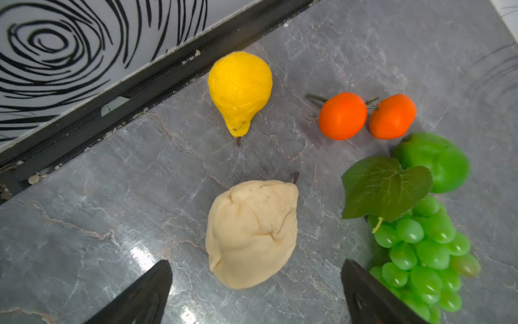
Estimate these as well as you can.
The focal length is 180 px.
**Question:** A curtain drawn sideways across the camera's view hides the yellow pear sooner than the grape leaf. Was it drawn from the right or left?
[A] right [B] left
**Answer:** B

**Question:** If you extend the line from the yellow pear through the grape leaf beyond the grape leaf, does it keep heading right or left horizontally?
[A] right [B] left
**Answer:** A

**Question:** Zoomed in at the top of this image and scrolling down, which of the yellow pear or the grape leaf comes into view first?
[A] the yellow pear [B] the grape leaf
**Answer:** A

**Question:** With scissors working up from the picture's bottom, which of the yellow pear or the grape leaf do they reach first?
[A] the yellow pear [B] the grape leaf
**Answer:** B

